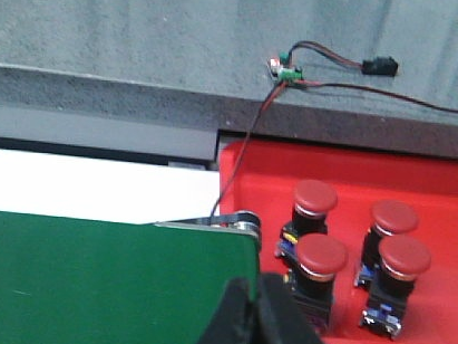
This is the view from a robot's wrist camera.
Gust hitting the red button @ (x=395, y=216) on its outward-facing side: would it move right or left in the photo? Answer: Left
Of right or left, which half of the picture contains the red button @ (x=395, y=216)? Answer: Right
